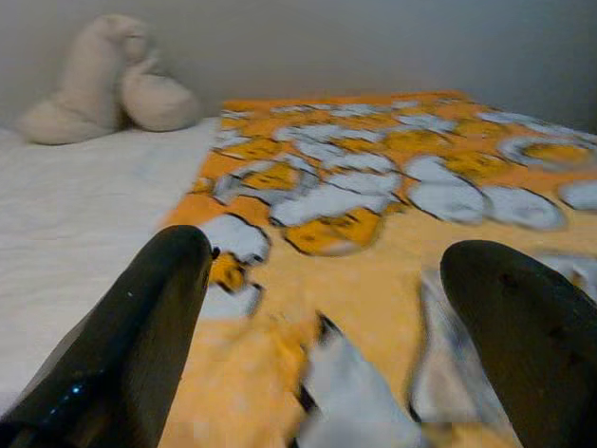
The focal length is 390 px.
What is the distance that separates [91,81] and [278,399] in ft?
3.520

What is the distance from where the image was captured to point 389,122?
0.973 m

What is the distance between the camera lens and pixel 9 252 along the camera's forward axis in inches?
20.54

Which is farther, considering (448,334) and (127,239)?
(127,239)

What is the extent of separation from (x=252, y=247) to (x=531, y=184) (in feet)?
1.425

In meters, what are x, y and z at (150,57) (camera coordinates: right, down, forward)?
(-0.408, -0.459, 1.064)

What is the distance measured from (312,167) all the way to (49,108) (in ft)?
2.585

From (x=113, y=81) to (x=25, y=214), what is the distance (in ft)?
1.821

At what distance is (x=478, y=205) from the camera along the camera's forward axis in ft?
1.759

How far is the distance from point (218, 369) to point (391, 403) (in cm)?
11.3

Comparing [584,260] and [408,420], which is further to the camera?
[584,260]

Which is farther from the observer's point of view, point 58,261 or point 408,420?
point 58,261

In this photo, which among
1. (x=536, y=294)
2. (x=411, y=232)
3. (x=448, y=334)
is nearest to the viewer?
(x=536, y=294)

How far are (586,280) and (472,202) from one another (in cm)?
19.7

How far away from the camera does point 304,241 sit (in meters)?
0.478

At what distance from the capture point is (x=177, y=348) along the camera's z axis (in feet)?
0.265

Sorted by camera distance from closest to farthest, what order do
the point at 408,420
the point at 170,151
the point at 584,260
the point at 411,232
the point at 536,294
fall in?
the point at 536,294 < the point at 408,420 < the point at 584,260 < the point at 411,232 < the point at 170,151

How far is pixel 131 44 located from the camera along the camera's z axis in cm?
102.9

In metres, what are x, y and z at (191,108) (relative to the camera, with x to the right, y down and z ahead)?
(-0.304, -0.326, 1.094)

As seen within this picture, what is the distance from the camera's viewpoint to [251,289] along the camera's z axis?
0.394 m

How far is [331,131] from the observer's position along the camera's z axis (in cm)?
92.5

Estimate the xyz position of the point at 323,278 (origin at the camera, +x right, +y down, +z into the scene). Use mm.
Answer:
(26, 58, 407)

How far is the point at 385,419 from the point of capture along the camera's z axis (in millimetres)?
197
